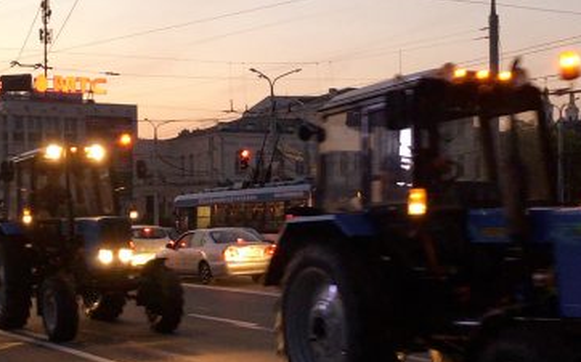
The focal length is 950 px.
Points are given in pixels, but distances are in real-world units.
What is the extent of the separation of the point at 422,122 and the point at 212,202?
95.0 feet

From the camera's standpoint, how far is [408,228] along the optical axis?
23.3 feet

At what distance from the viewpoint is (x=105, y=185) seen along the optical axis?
14.1 m

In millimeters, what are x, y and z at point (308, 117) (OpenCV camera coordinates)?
(167, -571, 8572)

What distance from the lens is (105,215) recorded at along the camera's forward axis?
1396 cm

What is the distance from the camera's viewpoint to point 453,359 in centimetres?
721

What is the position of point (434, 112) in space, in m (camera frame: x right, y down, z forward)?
(1.07, -0.51, 7.09)

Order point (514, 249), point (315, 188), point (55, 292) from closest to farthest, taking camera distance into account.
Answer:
point (514, 249), point (315, 188), point (55, 292)

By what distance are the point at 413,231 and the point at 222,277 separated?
1784 cm

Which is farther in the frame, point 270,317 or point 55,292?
point 270,317

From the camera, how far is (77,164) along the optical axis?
45.8ft

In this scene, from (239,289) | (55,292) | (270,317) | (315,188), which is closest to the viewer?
(315,188)

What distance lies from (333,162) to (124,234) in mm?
6012

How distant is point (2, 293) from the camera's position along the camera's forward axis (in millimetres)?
14409

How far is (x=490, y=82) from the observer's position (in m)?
7.28

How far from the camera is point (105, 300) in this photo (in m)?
14.9

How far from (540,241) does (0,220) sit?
36.3ft

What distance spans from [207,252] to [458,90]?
17.3 metres

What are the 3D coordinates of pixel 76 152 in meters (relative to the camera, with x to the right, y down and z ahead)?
(-3.13, -0.41, 13.95)

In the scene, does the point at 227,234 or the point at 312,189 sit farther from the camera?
the point at 227,234

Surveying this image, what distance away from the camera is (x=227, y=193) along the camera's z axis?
3474 centimetres

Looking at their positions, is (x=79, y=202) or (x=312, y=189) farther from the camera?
(x=79, y=202)

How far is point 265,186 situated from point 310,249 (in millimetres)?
23875
